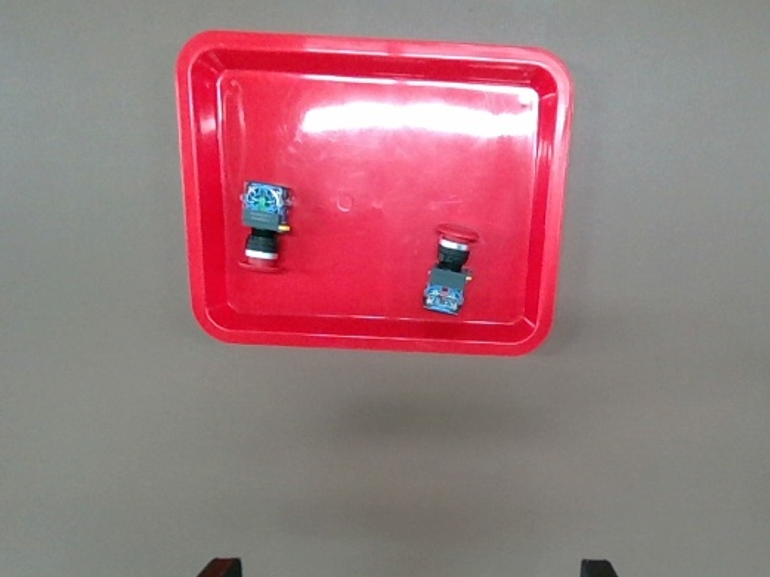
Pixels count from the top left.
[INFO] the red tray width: 33.5 cm.
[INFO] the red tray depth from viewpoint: 51.4 cm.
